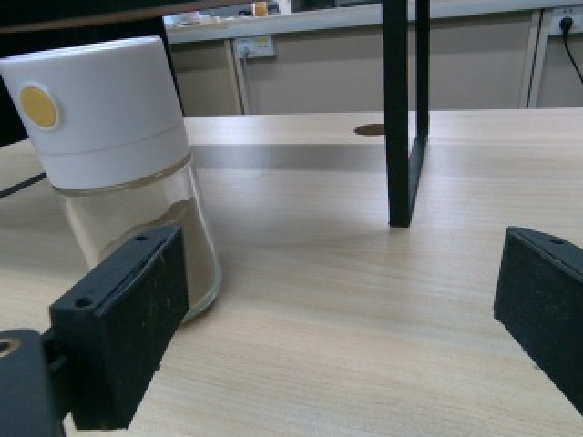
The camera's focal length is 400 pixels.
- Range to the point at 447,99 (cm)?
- ~146 cm
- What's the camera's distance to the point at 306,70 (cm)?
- ~157 cm
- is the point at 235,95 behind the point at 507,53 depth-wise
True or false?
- true
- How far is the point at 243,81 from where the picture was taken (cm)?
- ~168 cm
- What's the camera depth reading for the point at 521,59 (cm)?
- ~132 cm
